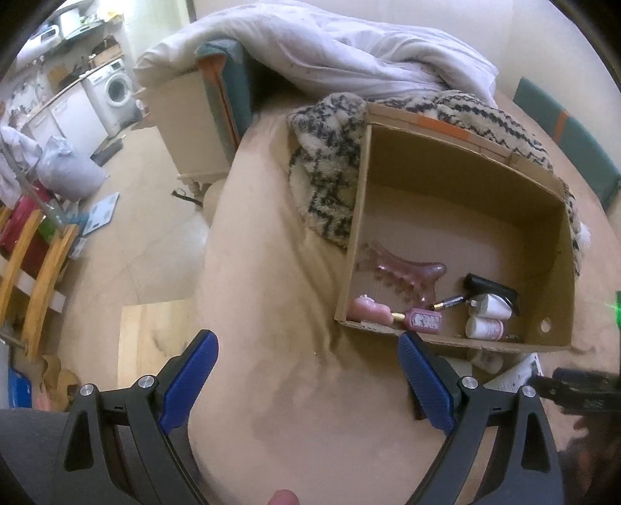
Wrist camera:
Prompt: Where along the depth axis is the black-and-cream patterned blanket at pixel [330, 163], counting from the camera? Answer in a sentence.
Response: From where the picture was taken, the black-and-cream patterned blanket at pixel [330, 163] is about 0.286 m away.

Prompt: Camera distance of the gold cap at pixel [398, 317]? Answer in a sentence.
Response: The gold cap at pixel [398, 317] lies at roughly 0.245 m from the camera.

Prompt: What distance separates the tan bed sheet at pixel [279, 310] from the camera? Answer in a sentence.
Response: The z-distance from the camera to the tan bed sheet at pixel [279, 310] is 0.257 m.

Prompt: Please report the distance between the lens and the slim black-and-gold tube at pixel [450, 302]. Answer in a sentence.
Response: The slim black-and-gold tube at pixel [450, 302] has a depth from the camera of 0.245 m.

